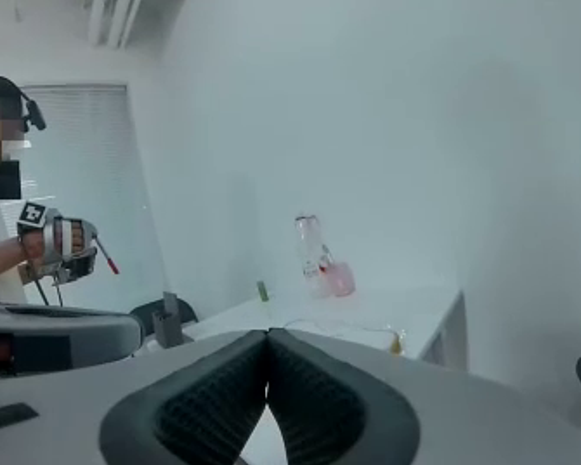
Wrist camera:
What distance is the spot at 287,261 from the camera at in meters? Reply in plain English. Looks like 1.063m.
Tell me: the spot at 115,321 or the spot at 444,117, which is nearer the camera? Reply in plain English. The spot at 115,321 is closer to the camera.
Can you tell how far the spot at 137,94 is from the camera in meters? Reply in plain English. It's 1.585m away.
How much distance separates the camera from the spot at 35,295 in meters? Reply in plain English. Somewhere near 1.117m.
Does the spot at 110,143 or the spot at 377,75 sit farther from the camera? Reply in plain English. The spot at 110,143, by depth.
